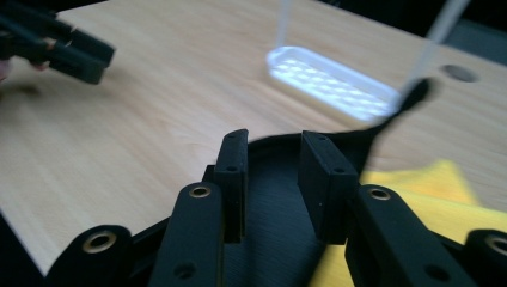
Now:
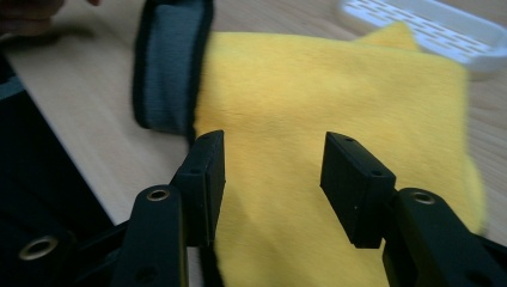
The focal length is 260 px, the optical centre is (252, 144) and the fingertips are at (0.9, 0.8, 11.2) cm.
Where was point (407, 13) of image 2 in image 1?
[325, 75]
